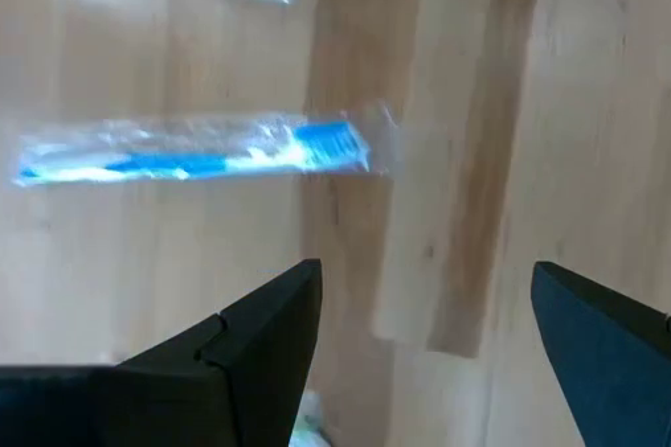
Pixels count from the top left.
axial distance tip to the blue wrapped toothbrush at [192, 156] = 0.099 meters.
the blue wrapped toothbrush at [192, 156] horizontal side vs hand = Left.
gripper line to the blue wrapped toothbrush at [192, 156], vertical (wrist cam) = 0.012 meters up.
